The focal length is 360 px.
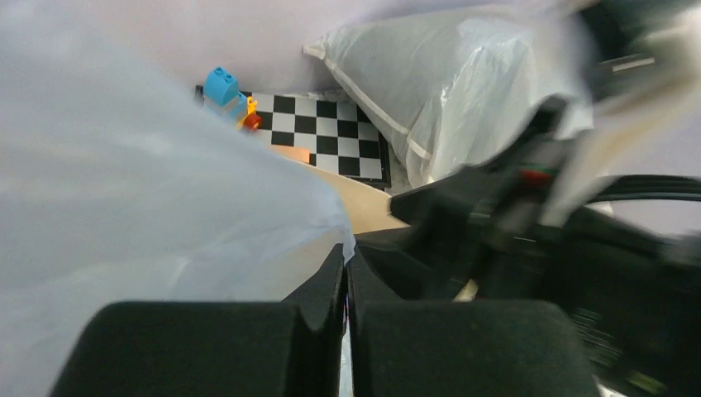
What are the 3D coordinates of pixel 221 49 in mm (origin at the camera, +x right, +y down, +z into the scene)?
(-190, -223, 514)

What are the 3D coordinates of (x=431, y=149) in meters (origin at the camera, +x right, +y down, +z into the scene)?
(0.106, -0.071, 0.477)

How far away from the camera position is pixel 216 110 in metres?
0.474

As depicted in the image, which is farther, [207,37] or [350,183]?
[207,37]

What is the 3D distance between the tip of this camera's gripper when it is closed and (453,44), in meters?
0.394

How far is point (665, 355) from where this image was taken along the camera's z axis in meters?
0.102

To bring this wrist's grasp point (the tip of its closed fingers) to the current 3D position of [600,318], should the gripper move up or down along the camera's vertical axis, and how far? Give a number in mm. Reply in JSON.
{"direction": "down", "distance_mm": 18}

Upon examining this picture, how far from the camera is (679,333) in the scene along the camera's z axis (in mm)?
101

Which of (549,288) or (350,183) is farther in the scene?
(350,183)

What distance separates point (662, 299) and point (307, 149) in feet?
1.637

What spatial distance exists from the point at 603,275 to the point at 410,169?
0.424m

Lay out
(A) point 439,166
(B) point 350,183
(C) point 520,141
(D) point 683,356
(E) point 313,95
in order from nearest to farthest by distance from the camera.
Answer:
1. (D) point 683,356
2. (C) point 520,141
3. (B) point 350,183
4. (A) point 439,166
5. (E) point 313,95

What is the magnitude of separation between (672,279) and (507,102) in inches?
14.78

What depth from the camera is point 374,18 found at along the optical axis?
0.548m

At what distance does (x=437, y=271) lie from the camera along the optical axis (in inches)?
4.72

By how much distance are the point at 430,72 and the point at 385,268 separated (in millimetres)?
377

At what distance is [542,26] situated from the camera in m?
0.461

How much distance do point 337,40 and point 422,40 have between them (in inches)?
5.45

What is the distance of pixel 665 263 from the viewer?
0.354ft

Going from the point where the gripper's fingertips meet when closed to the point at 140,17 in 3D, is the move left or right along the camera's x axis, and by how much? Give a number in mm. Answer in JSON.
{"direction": "left", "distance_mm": 257}

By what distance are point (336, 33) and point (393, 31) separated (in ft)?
0.326

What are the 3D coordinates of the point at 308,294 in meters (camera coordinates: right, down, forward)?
(-0.011, 0.023, 0.090)

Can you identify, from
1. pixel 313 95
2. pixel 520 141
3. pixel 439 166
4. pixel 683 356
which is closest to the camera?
pixel 683 356

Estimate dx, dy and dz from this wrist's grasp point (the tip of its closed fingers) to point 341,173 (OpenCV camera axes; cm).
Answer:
(-1.4, -6.5, 41.6)

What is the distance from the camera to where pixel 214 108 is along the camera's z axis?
47.5 cm

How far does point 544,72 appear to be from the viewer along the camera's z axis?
0.423 metres
